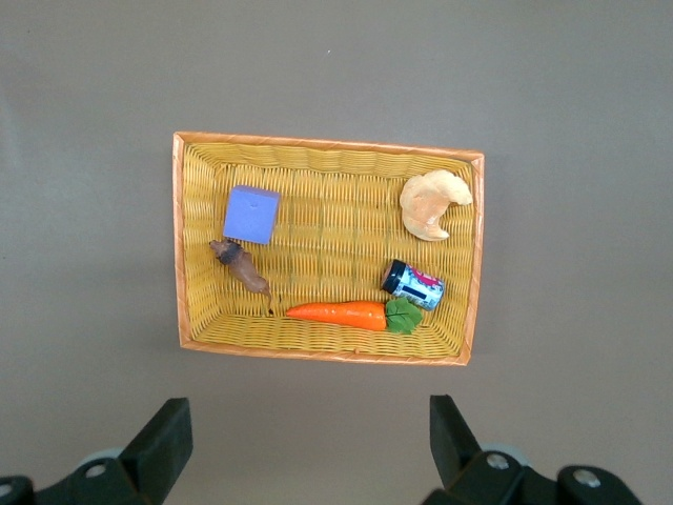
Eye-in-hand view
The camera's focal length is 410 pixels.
In gripper-forward terms, how far away is the purple cube from the tips in centimeters?
Roughly 36.4 cm ahead of the tips.

Which direction along each gripper axis, and how far, to get the fingertips on the yellow basket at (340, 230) in centimeters?
The fingertips need to go 1.7 cm right, 4.4 cm up and 42.5 cm forward.

Say the move that gets the fingers lined up with the purple cube. (Unit: centimeters)
Go 9.3 cm left and 8.0 cm up.

